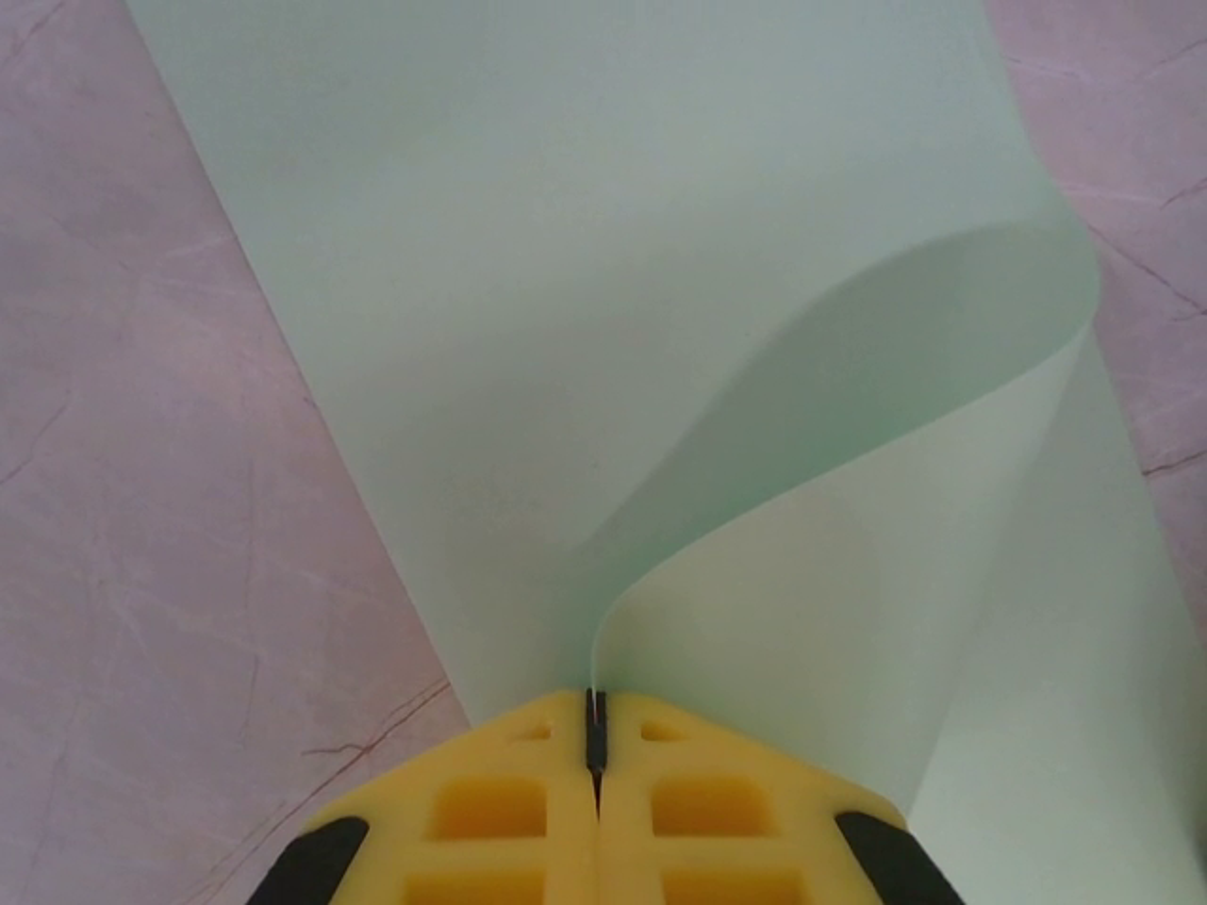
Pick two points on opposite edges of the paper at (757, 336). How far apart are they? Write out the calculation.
Actual size ≈ 9.7 cm
Endpoints: (372, 516), (1059, 196)
Size in the image = √((1059 - 372)² + (516 - 196)²) = 758 px
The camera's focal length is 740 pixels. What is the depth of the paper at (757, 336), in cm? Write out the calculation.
Depth = focal length · actual size / size in the image = 740 · 9.7 / 758 = 9.5 cm
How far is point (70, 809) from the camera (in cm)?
9.1
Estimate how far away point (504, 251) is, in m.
0.09
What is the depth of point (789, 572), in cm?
9.7
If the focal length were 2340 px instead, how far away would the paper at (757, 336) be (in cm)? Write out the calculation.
Depth = focal length · actual size / size in the image = 2340 · 9.7 / 758 = 29.9 cm
